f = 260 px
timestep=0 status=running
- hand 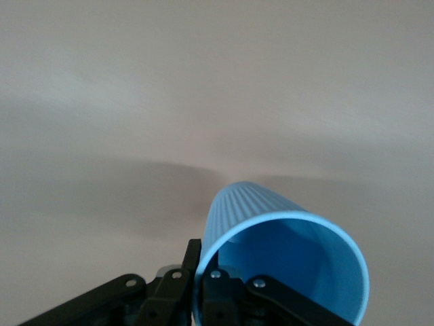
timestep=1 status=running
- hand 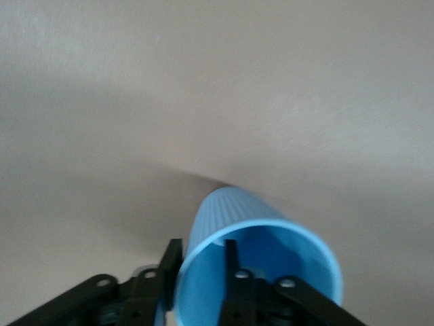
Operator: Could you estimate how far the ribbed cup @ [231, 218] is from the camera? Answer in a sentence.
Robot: Its depth is about 12.9 centimetres.
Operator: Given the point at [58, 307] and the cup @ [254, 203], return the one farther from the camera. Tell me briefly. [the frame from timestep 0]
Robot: The cup @ [254, 203].
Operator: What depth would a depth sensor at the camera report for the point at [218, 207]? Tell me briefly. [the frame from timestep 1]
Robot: 16.0 centimetres, roughly.
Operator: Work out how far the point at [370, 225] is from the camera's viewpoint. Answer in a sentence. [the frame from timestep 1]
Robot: I'd estimate 23.2 centimetres.
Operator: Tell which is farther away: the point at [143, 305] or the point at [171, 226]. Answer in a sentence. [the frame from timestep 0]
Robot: I'd go with the point at [171, 226].
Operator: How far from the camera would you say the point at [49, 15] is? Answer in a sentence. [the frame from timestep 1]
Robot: It's about 18.8 centimetres away.
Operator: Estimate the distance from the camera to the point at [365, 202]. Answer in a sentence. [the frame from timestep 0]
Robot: The depth is 28.6 centimetres.
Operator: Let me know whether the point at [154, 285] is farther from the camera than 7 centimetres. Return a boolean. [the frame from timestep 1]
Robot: true
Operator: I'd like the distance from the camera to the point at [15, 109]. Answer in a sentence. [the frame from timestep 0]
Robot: I'd estimate 25.8 centimetres.
